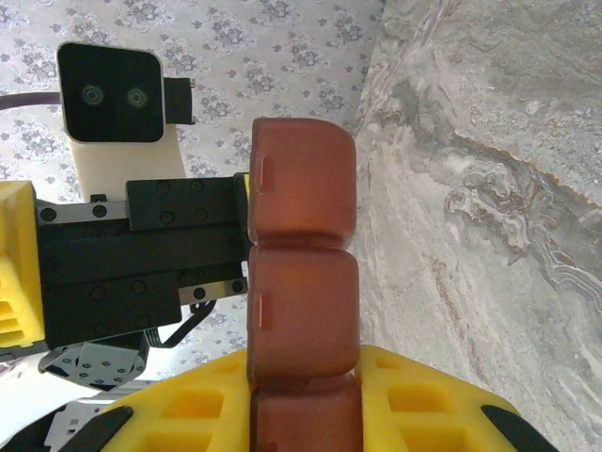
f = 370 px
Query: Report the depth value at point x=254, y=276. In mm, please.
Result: 71 millimeters
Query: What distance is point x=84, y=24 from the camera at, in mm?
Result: 544 millimeters
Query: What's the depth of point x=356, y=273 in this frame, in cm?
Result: 7.7 centimeters
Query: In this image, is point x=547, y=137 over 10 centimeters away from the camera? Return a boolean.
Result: True
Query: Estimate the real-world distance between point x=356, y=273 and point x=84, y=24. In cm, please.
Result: 65.5 centimeters
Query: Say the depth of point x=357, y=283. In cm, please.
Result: 7.6 centimeters
